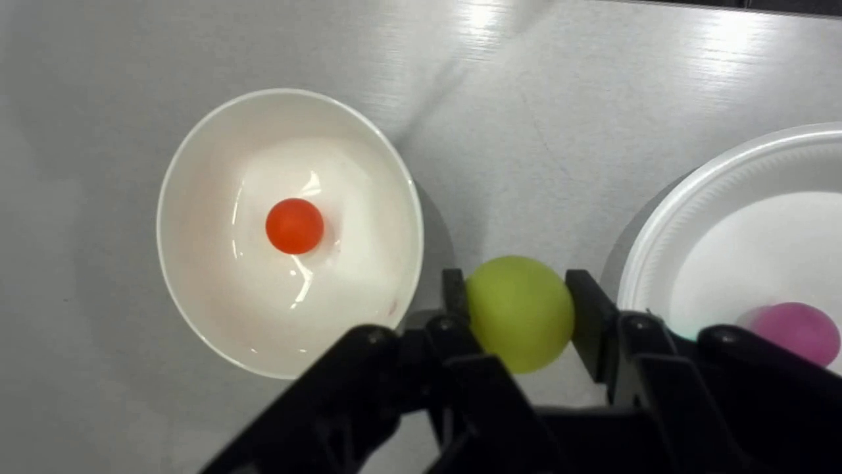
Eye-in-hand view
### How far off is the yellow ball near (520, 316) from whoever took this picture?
roughly 15.2 cm

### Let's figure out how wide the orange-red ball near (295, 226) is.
roughly 3.9 cm

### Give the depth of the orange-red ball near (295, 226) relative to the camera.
roughly 32.8 cm

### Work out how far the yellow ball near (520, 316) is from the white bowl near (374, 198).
roughly 20.7 cm

